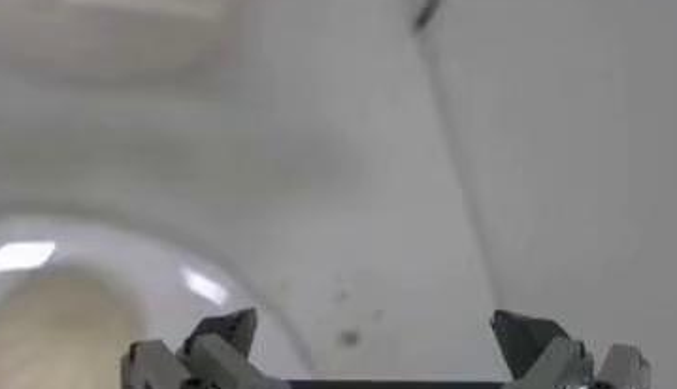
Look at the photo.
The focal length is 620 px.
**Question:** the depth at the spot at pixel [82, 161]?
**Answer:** 38.2cm

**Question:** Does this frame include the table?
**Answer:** yep

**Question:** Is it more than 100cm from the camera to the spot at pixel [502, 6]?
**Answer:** nope

